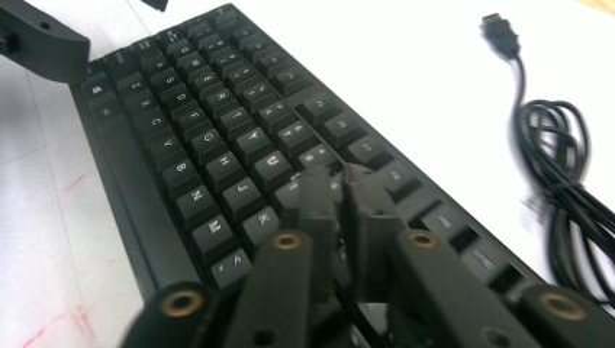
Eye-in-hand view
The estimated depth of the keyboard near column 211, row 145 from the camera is 16 cm.
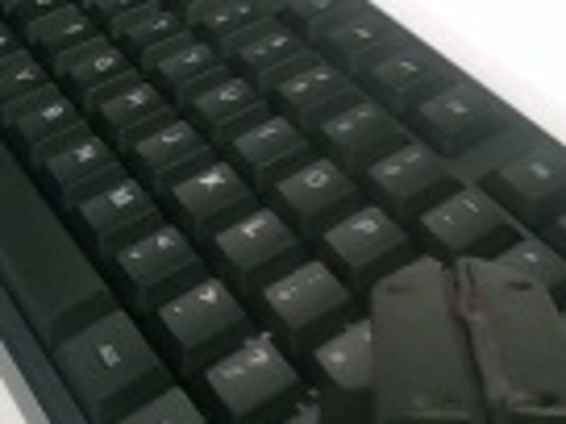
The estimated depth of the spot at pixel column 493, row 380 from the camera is 8 cm.
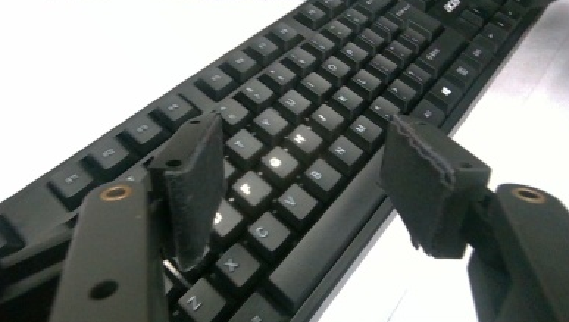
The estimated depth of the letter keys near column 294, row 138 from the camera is 16 cm.
